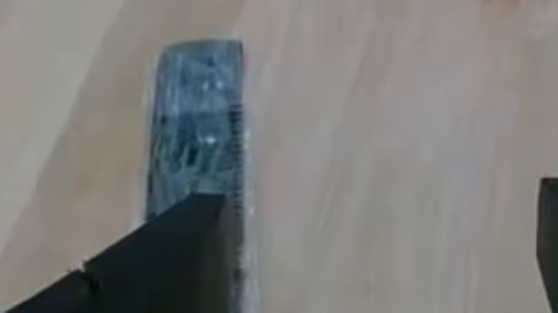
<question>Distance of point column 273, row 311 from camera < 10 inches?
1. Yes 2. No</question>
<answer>1</answer>
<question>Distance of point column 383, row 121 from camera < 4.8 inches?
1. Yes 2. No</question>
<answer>2</answer>
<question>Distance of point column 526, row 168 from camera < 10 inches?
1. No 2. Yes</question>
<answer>2</answer>
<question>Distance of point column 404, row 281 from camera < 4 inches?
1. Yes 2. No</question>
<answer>2</answer>
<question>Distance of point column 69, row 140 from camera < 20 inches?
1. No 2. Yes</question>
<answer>2</answer>
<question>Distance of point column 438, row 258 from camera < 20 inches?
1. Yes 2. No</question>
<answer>1</answer>
